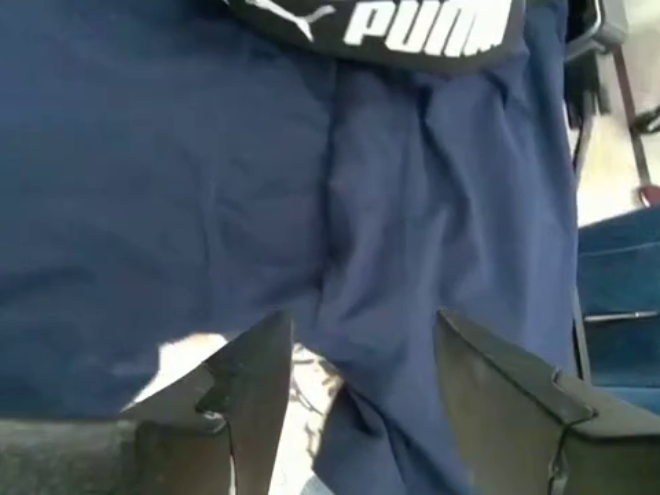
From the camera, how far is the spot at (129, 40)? 0.173 metres
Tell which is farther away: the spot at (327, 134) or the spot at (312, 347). the spot at (327, 134)
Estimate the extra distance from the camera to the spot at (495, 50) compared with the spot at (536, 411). 0.144 metres
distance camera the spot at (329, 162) 0.201 metres
